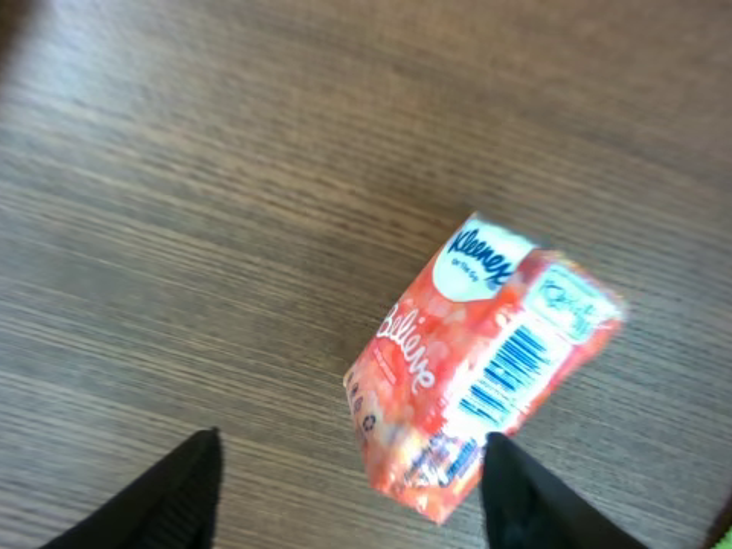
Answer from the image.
The camera depth at the spot at (330,385) is 6.8 inches.
Of the spot at (693,446) and the spot at (90,203), the more remote from the camera is the spot at (693,446).
The vector from the spot at (90,203) to the spot at (328,526) has a length of 5.6 inches.
The spot at (606,252) and the spot at (450,41) are 3.4 inches apart.
Relative to the camera, the spot at (606,252) sits at a depth of 6.7 inches.
Of the two, the spot at (328,526) and the spot at (450,41), the one nearest the camera is the spot at (450,41).
Going straight from the spot at (202,398) to the spot at (693,446) covers 7.1 inches.
